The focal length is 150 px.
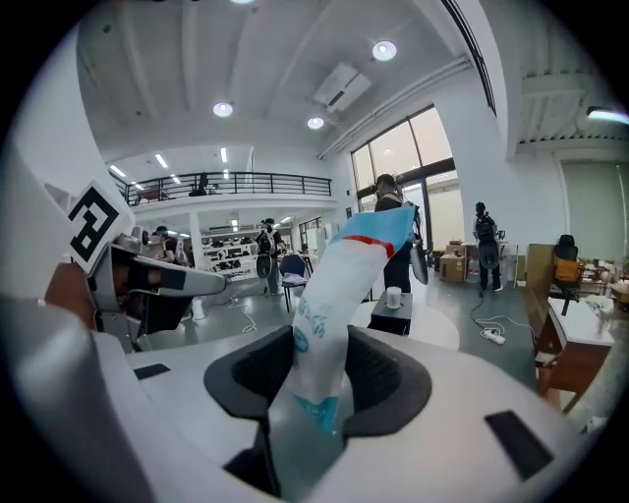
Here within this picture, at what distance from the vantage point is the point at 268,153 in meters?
5.109

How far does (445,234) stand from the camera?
10.369ft

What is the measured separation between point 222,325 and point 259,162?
18.491 ft

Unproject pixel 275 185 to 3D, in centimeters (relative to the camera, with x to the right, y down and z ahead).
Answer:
(-159.0, -253.0, 506.9)

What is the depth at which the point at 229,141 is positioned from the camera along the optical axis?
4.308 metres

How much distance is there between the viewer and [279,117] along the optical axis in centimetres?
434.8

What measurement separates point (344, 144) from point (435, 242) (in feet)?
15.554

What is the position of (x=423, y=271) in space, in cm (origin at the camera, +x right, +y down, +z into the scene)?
(100.7, 17.0, 127.2)

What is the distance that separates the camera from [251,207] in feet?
15.323

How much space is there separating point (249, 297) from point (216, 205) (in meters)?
3.274

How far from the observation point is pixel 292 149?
535.3 cm

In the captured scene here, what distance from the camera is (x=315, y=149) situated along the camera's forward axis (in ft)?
18.798

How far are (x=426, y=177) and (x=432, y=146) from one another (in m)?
0.889

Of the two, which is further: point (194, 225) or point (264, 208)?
point (264, 208)

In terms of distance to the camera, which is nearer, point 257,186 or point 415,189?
point 415,189

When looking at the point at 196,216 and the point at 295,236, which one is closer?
the point at 196,216

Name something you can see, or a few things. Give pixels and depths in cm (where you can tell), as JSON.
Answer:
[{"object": "packet", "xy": [338, 286]}, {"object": "box", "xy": [393, 317], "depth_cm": 50.0}]

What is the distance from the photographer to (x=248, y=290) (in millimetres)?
3434
